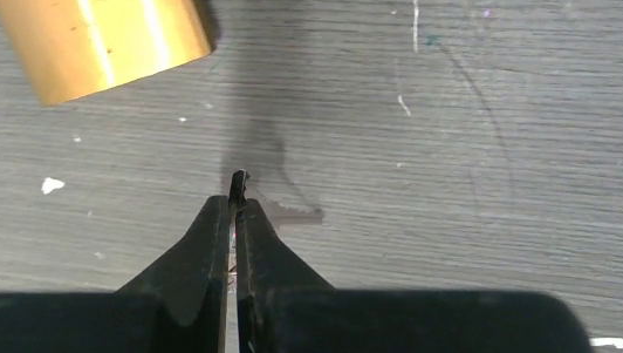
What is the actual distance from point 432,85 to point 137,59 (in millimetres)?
95

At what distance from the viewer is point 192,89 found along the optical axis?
0.571 ft

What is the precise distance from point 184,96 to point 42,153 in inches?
2.64

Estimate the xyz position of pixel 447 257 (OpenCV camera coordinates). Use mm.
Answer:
(50, 30, 201)

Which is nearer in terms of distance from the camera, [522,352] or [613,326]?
[522,352]

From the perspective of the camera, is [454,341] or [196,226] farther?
[196,226]

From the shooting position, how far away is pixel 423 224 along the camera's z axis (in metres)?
0.195

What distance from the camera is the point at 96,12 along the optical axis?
145 millimetres

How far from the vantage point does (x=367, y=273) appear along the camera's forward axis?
208mm

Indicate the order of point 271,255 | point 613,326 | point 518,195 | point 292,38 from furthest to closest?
point 613,326
point 518,195
point 292,38
point 271,255

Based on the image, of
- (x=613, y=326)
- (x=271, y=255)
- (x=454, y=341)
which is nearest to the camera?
(x=454, y=341)

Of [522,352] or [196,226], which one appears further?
[196,226]

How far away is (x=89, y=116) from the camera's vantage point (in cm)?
18.1

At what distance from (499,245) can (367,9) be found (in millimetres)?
100

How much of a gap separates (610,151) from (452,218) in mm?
53

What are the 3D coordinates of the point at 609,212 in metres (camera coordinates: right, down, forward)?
(0.100, 0.012, 0.188)

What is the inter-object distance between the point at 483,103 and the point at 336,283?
3.54 inches

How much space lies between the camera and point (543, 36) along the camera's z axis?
0.160m

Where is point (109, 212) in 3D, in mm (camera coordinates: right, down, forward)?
(-84, 15, 202)

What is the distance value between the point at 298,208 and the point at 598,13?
4.46 inches

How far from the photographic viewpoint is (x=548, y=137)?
17.5 centimetres

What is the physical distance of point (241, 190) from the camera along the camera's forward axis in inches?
7.37

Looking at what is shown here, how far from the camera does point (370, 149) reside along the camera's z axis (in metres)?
0.181
